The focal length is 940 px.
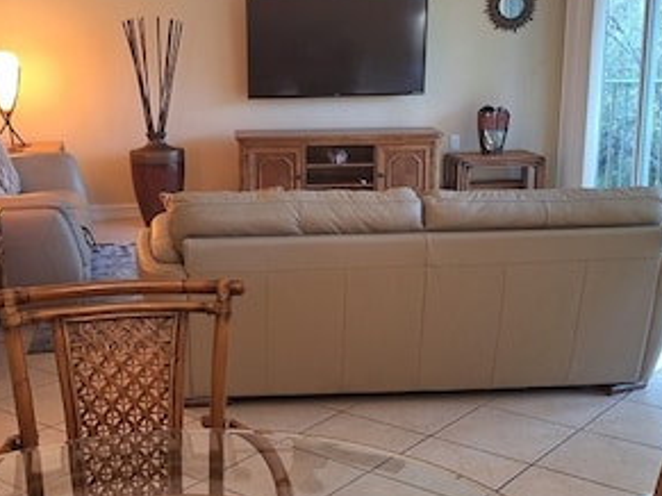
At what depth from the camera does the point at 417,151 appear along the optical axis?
6816mm

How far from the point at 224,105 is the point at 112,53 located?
2.91 ft

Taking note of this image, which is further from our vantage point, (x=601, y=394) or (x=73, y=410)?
(x=601, y=394)

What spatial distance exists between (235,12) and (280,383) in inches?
162

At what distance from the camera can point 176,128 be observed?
6.94 meters

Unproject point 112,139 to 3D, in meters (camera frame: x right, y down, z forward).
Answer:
(-1.62, -0.80, 6.87)

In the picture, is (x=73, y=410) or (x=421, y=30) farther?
(x=421, y=30)

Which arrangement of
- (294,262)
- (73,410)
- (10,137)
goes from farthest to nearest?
1. (10,137)
2. (294,262)
3. (73,410)

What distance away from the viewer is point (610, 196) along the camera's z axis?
3.39 metres

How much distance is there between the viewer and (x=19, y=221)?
4.15m

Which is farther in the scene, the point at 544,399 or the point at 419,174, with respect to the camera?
the point at 419,174

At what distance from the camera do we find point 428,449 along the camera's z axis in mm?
3123

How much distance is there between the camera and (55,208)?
4265mm

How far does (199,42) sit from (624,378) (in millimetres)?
4338

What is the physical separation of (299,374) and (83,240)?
1.68 meters

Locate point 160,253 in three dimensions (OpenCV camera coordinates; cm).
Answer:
(-61, 2, 331)

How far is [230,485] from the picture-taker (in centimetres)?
189

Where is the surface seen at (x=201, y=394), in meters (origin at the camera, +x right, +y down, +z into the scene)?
(-0.48, 0.54, 3.42)

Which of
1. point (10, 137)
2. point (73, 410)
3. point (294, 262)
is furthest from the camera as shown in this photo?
point (10, 137)

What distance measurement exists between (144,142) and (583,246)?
4305 mm

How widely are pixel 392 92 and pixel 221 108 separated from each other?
4.15ft

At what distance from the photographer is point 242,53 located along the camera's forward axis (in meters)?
6.91

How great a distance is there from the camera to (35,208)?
13.8 ft
